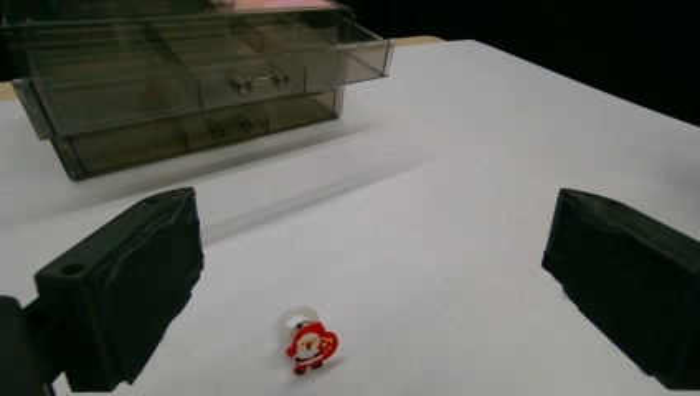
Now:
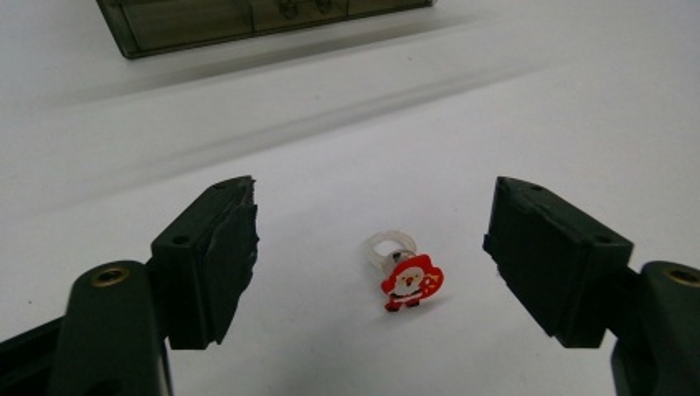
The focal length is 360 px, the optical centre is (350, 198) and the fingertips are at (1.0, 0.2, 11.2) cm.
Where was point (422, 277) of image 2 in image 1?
[319, 341]
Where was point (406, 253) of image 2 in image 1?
[308, 322]
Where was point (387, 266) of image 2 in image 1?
[292, 335]
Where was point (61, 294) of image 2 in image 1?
out of view
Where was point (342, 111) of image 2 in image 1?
[261, 211]
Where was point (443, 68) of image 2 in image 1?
[346, 168]
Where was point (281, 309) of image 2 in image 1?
[205, 384]
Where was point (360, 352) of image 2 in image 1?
out of view
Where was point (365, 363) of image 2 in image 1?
out of view
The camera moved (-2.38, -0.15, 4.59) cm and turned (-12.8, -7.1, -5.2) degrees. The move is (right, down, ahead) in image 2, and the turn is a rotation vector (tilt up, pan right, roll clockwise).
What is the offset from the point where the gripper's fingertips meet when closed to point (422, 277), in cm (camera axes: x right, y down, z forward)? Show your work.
Match in image 1: (319, 341)
Lens distortion: small
Corrected for the turn = (319, 341) rotated by (12.8, 7.1, 5.2) degrees = (356, 253)
Parallax in x = 356 − 422 = -66 px
Pixels from centre = 356 − 350 = 6 px
Depth = (focal length × move right − pixels from centre × move ahead) ÷ parallax = (360 × (-2.38) − 6 × 4.59) ÷ (-66) = (-856.8 − 27.54) ÷ (-66) = -884.34 ÷ (-66) = 13.4 cm
Right of the camera = (x − centre x) × depth ÷ focal length = (422 − 350) × 13.4 ÷ 360 = 2.7 cm
Down from the camera = (y − centre y) × depth ÷ focal length = (277 − 198) × 13.4 ÷ 360 = 2.9 cm
Offset = (right, down, depth) − fingertips = (2.7, 2.9, 13.4) − (1.0, 0.2, 11.2) = (1.7, 2.7, 2.2) cm
If I closed now, would that point be between the fingertips? no
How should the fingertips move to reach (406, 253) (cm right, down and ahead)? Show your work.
Match in image 1: (308, 322)
Lens distortion: small
Corrected for the turn = (308, 322) rotated by (12.8, 7.1, 5.2) degrees = (347, 235)
Parallax in x = 347 − 406 = -59 px
Pixels from centre = 347 − 350 = -3 px
Depth = (focal length × move right − pixels from centre × move ahead) ÷ parallax = (360 × (-2.38) − (-3) × 4.59) ÷ (-59) = (-856.8 − (-13.77)) ÷ (-59) = -843.03 ÷ (-59) = 14.3 cm
Right of the camera = (x − centre x) × depth ÷ focal length = (406 − 350) × 14.3 ÷ 360 = 2.2 cm
Down from the camera = (y − centre y) × depth ÷ focal length = (253 − 198) × 14.3 ÷ 360 = 2.2 cm
Offset = (right, down, depth) − fingertips = (2.2, 2.2, 14.3) − (1.0, 0.2, 11.2) = (1.2, 2.0, 3.1) cm
If I closed now, would that point be between the fingertips? no
